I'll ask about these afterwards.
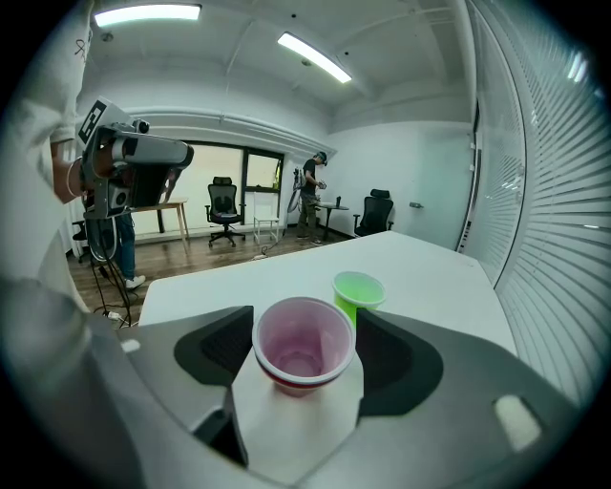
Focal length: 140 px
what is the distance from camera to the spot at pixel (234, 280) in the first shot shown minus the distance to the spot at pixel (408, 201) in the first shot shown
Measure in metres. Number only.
-1.94
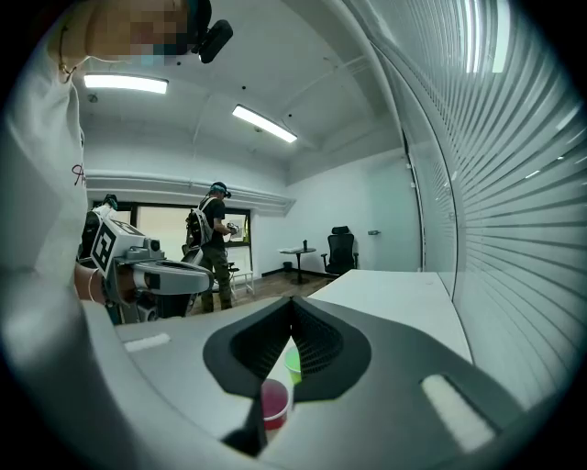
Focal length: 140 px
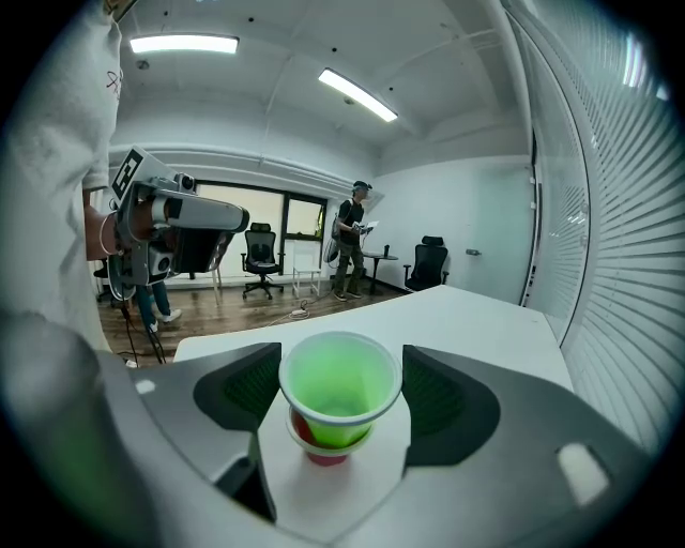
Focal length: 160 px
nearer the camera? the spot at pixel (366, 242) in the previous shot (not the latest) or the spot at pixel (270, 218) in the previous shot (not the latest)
spot at pixel (366, 242) in the previous shot (not the latest)
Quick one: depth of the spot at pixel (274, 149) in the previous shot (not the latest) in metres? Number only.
3.57
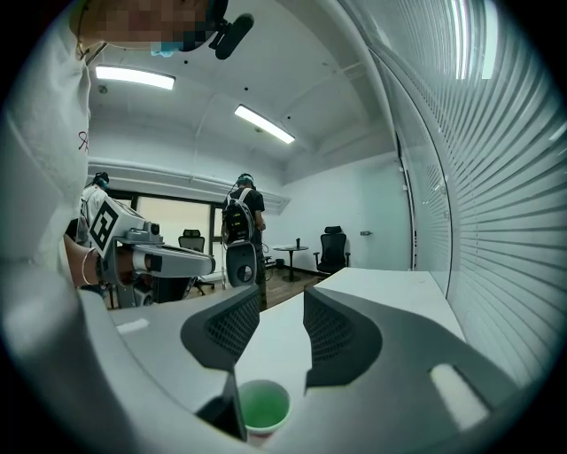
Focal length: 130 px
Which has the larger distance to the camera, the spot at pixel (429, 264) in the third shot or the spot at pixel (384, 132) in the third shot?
spot at pixel (384, 132) in the third shot
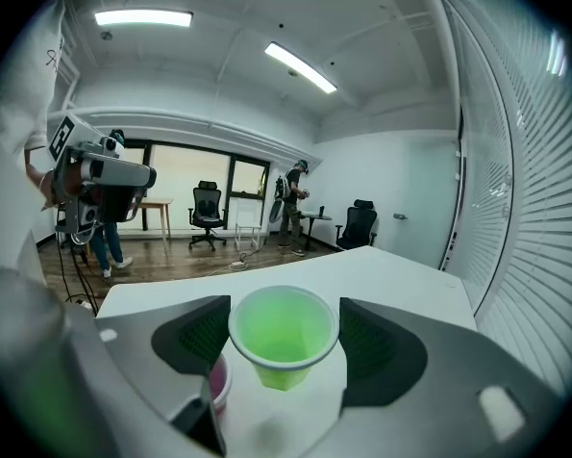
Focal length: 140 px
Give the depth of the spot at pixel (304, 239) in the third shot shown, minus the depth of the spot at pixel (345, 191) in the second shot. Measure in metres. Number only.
0.70
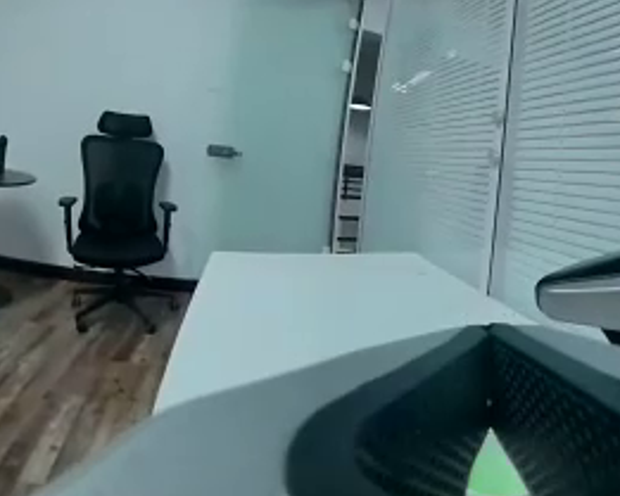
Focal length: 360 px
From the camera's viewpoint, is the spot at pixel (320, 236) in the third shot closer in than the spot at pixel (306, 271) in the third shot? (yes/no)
No.
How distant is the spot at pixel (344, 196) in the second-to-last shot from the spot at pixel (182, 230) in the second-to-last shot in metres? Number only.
3.59
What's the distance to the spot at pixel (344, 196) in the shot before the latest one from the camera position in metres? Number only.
3.04
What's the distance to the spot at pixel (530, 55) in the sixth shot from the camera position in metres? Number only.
0.62
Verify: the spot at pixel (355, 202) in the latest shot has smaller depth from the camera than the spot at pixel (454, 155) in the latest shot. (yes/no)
No.
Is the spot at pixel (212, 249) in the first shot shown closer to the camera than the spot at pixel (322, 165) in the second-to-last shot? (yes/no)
Yes.
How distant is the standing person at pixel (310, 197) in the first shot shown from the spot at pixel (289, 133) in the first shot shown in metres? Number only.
1.37
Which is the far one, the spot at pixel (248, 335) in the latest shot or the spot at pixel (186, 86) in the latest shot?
spot at pixel (186, 86) in the latest shot
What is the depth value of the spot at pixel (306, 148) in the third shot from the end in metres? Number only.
3.28
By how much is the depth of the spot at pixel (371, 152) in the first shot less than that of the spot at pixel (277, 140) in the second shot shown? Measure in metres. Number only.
0.60
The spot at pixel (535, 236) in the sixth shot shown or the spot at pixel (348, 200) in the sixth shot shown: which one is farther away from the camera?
spot at pixel (348, 200) in the sixth shot shown
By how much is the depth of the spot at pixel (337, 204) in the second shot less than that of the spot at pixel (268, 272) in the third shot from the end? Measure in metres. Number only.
0.50
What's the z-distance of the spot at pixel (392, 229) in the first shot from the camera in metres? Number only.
2.55
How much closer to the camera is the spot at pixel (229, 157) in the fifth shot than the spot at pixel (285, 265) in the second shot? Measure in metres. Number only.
1.06
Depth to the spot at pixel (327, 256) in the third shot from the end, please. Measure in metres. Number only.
2.72
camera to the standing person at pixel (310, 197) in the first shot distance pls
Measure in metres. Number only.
2.67
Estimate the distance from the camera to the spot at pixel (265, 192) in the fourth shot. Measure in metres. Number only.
3.36
